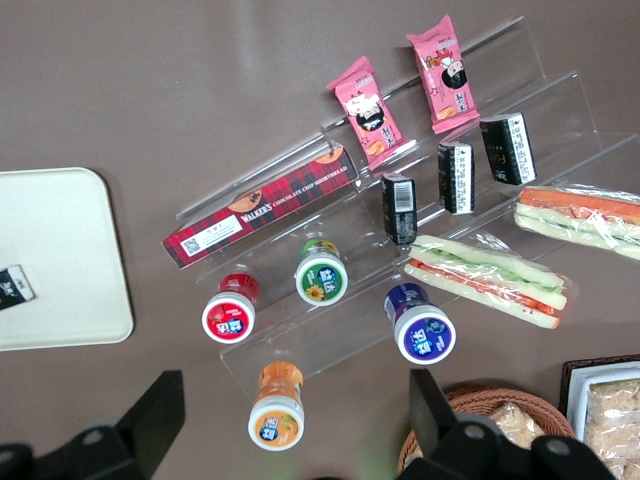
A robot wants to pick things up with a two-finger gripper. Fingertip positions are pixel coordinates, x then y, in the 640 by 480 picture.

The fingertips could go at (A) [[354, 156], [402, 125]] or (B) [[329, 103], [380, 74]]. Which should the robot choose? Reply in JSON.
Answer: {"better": "B", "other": "blocked"}

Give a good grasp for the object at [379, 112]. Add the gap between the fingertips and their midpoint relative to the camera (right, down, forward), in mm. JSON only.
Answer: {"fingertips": [[336, 116], [376, 64]], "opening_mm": 80, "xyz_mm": [40, -188, 484]}

